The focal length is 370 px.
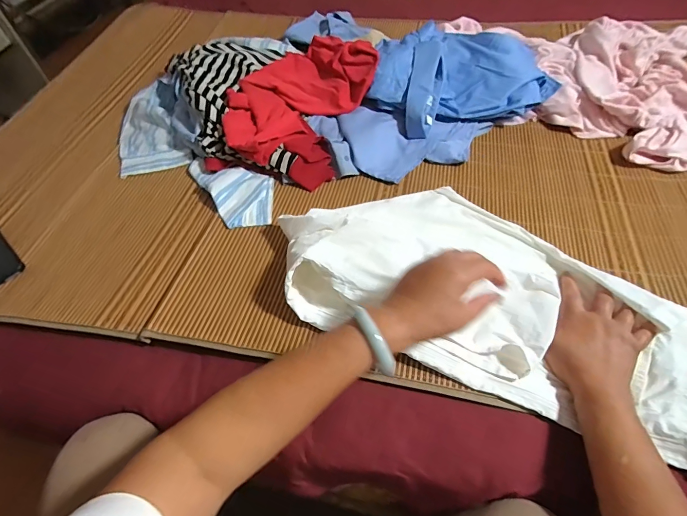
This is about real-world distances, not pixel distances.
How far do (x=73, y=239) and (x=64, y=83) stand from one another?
19.72 inches

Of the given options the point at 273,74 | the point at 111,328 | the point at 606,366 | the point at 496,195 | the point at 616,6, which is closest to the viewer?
the point at 606,366

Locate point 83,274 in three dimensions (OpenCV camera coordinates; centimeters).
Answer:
(-38.7, 2.4, 55.9)

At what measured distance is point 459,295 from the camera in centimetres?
36.8

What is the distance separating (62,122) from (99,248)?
40.2cm

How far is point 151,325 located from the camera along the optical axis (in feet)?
1.614

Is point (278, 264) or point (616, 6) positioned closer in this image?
point (278, 264)

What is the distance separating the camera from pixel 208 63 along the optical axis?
0.767 metres

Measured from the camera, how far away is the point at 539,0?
3.556 feet

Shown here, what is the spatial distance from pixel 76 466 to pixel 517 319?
1.708ft

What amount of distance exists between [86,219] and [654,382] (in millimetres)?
845

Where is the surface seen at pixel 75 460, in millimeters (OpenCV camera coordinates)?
(-279, 211, 387)

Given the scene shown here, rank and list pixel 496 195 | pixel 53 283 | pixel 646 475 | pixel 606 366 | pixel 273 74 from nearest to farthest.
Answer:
pixel 646 475 < pixel 606 366 < pixel 53 283 < pixel 496 195 < pixel 273 74

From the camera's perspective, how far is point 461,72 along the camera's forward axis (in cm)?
74.2

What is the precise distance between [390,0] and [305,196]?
0.876 m

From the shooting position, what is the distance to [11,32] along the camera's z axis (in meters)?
1.322

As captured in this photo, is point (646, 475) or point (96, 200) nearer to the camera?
point (646, 475)

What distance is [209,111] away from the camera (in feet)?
2.224

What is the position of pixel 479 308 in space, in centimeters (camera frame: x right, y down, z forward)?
(14.3, 5.3, 38.9)

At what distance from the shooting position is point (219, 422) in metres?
0.318

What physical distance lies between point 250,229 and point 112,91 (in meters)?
0.574

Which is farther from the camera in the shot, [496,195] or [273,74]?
[273,74]

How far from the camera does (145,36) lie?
0.988 metres
